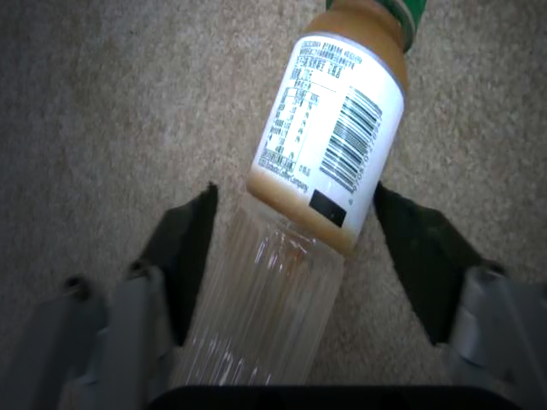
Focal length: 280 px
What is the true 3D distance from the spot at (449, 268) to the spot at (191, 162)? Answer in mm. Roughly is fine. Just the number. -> 141
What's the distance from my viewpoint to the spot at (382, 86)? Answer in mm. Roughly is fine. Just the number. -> 116
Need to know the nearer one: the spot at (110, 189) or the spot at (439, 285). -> spot at (439, 285)
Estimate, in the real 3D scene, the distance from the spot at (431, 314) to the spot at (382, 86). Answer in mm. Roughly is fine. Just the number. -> 69
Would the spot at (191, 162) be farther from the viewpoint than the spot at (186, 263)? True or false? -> true
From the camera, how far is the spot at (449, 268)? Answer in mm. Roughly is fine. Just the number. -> 83
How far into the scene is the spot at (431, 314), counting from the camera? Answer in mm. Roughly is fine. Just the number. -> 91
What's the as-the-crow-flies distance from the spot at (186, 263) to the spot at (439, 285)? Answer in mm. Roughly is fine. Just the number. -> 81
